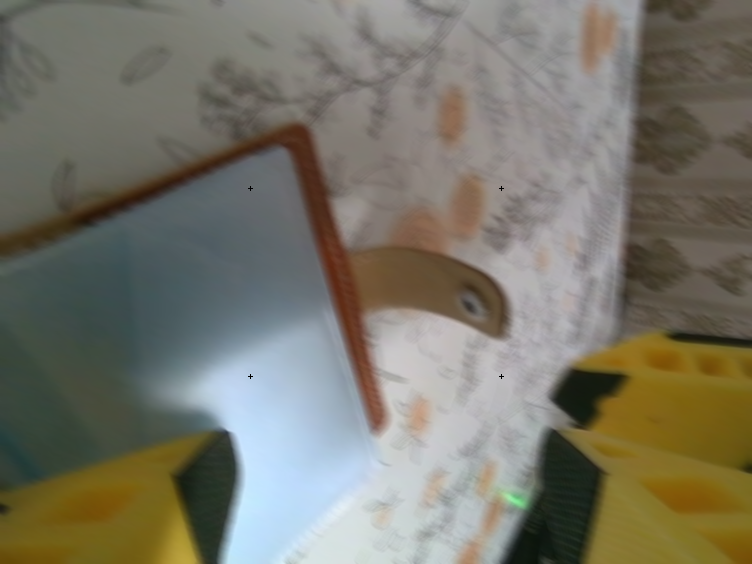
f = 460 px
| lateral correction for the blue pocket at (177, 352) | 43 millimeters left |
